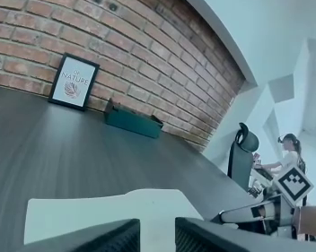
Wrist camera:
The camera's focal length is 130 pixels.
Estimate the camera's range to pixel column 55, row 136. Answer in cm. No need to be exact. The camera is 27 cm from pixel column 55, row 136.
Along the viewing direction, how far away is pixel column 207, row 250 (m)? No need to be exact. 0.06 m.
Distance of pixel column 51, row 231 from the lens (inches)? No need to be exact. 4 in, roughly.
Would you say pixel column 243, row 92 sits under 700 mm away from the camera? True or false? false
